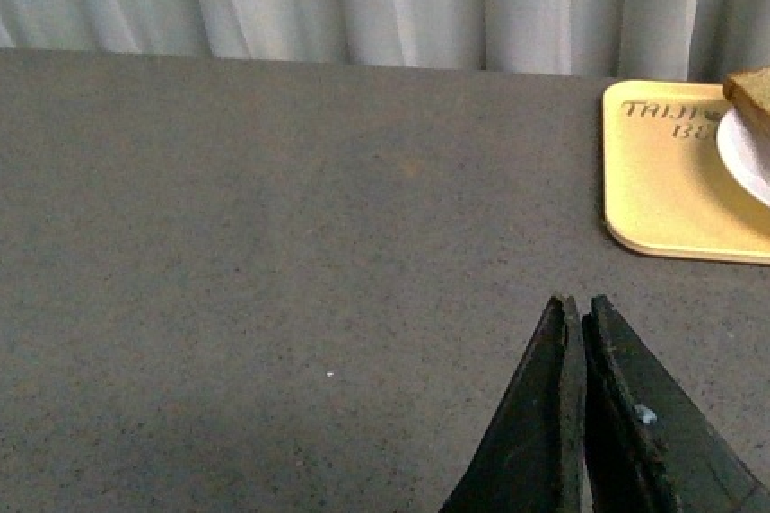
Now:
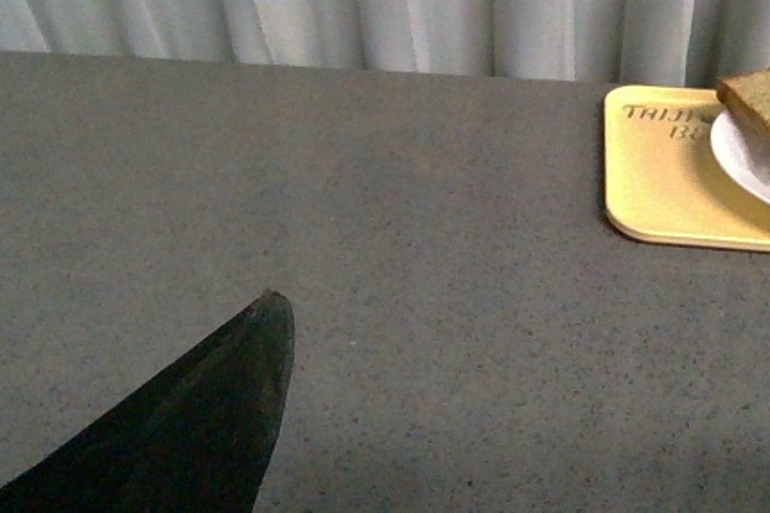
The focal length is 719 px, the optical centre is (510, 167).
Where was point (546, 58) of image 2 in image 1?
[540, 51]
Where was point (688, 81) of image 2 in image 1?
[691, 75]
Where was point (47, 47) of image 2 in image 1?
[11, 42]
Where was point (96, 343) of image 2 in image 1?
[48, 376]
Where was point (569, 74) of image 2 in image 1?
[565, 68]
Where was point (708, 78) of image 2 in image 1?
[712, 71]
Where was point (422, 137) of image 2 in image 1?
[409, 139]
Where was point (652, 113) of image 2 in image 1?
[654, 110]
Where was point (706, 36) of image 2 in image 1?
[709, 28]
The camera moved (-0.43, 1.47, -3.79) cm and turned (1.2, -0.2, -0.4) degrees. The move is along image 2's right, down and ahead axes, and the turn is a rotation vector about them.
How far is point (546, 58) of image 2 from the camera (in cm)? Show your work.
Match in image 1: (540, 51)
Lens distortion: small
Corrected for the turn = (540, 51) rotated by (-1.2, 0.2, 0.4) degrees = (543, 67)
Shift in y = 67 - 58 = 9 px, too small to triangulate
Depth ≈ 70.7 cm
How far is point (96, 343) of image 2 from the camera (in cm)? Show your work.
Match in image 1: (48, 376)
Lens distortion: small
Corrected for the turn = (48, 376) rotated by (-1.2, 0.2, 0.4) degrees = (47, 389)
Shift in x = 47 - 96 = -49 px
Pixels from centre = 47 - 510 = -463 px
Depth = (focal length * move right - pixels from centre * move ahead) / shift = (719 * (-0.43) - (-463) * (-3.79)) / (-49) = (-309.17 - 1754.77) / (-49) = -2063.94 / (-49) = 42.1 cm
